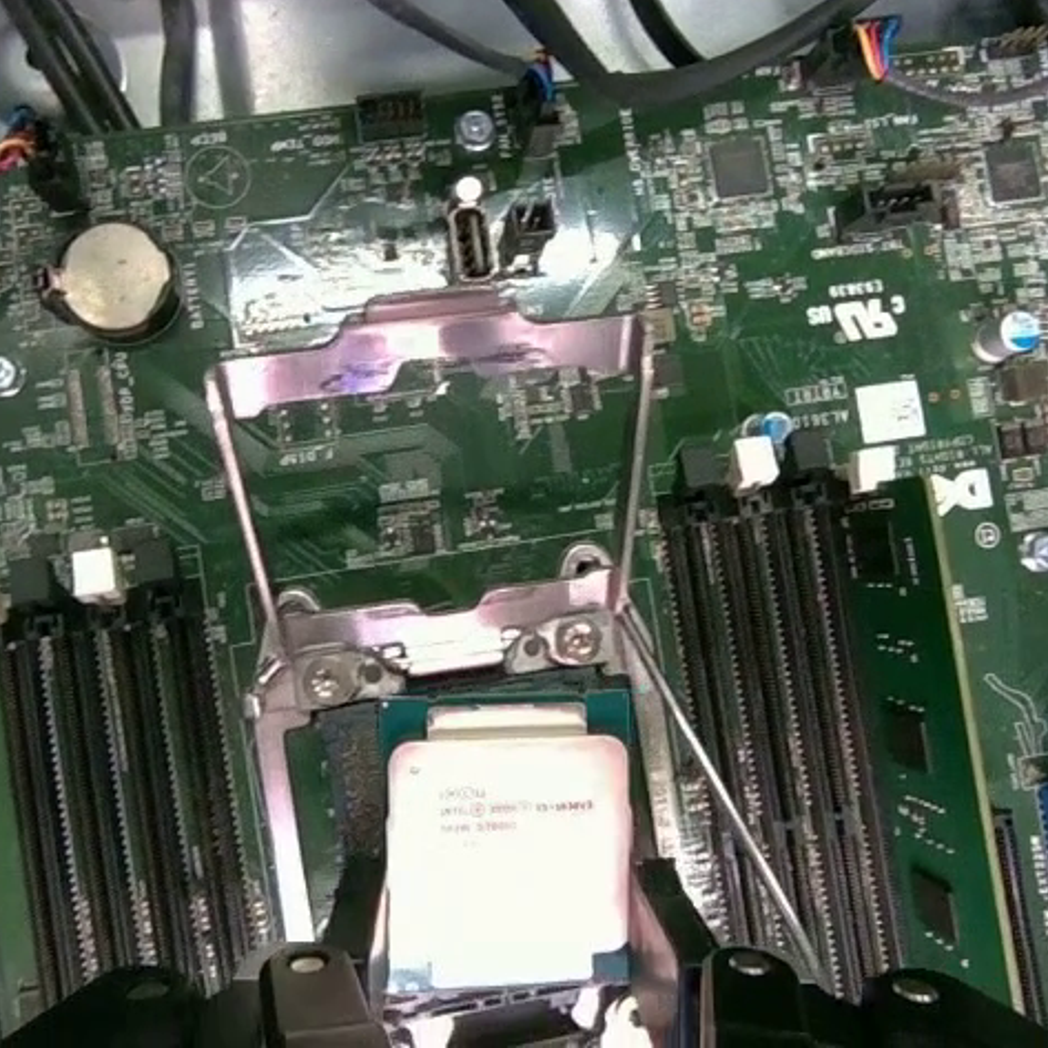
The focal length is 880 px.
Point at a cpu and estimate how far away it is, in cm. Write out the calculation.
Location: (508, 860)
Edge pixels: (505, 705), (505, 989)
Size in the image = 989 - 705 = 284 px
Physical size ≈ 5.0 cm
Distance = focal length * physical size / size in the image = 880 * 5.0 / 284 = 15.5 cm
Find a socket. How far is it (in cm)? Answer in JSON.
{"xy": [470, 244], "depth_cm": 15.9}
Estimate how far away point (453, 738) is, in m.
0.156
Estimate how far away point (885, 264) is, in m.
0.178
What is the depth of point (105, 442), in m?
0.164
